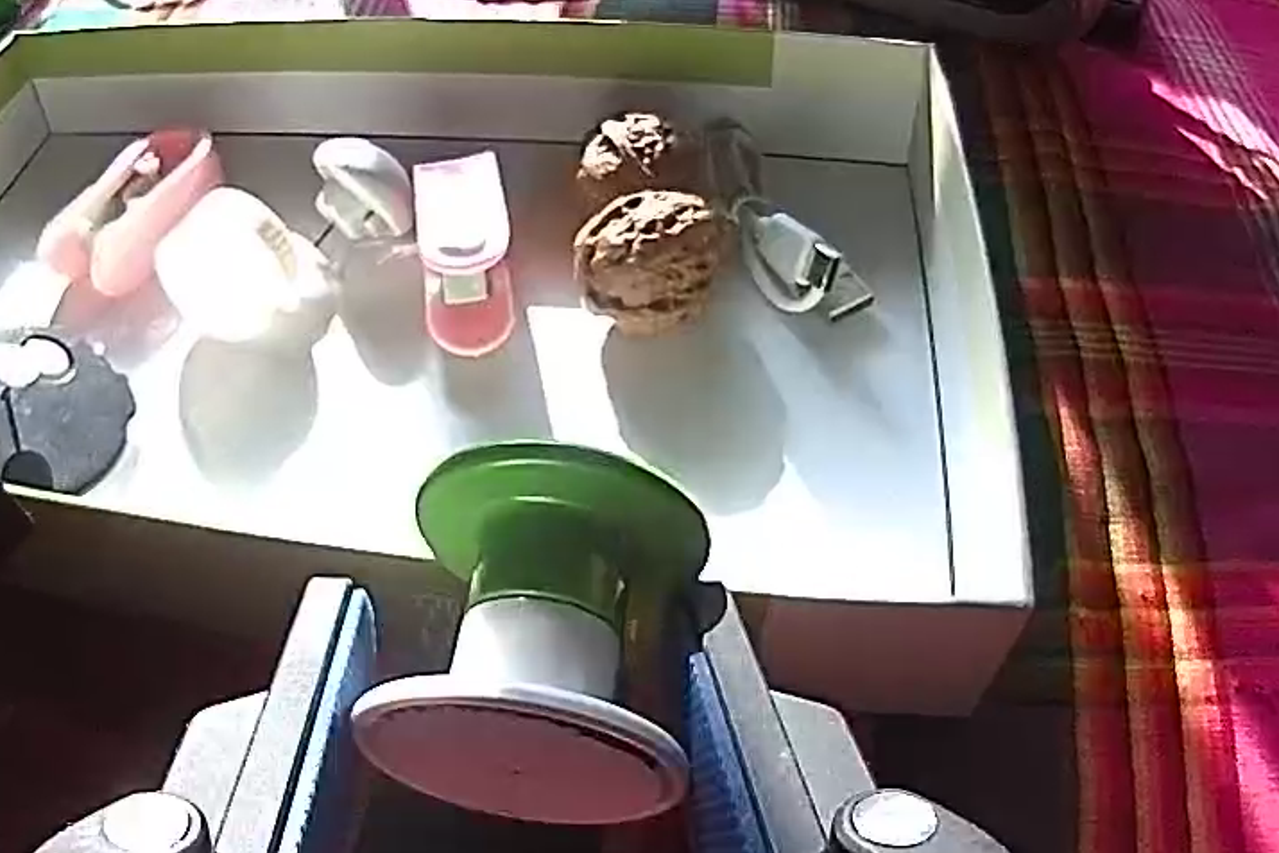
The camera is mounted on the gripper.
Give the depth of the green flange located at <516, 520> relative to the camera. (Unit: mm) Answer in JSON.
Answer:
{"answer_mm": 112}
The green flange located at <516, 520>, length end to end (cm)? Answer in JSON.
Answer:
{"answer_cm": 3.1}
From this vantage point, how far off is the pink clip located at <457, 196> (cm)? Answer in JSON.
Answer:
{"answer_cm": 22.3}
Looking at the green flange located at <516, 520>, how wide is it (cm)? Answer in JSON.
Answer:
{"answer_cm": 1.5}
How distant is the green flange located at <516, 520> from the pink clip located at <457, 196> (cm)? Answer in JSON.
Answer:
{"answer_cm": 12.1}
